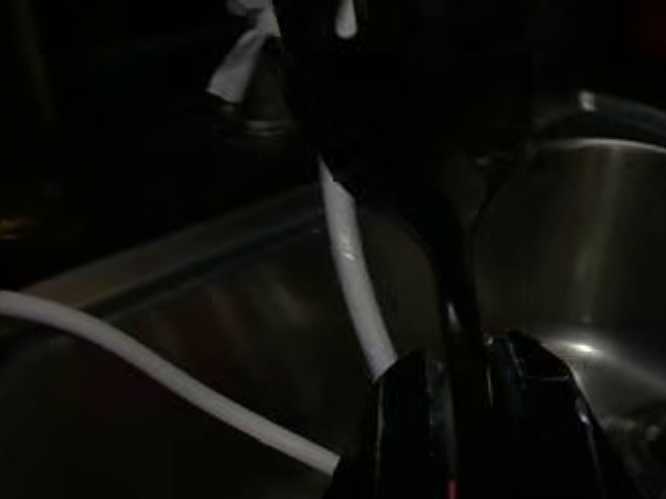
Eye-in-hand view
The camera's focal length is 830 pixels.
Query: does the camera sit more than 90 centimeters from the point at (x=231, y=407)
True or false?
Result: False
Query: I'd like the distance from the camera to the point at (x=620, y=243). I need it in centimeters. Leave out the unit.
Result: 58.7
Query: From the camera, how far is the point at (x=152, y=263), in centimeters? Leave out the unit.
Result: 41.5
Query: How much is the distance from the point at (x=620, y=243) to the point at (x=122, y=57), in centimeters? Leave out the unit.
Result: 36.1
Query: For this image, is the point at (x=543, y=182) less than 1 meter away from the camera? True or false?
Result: True
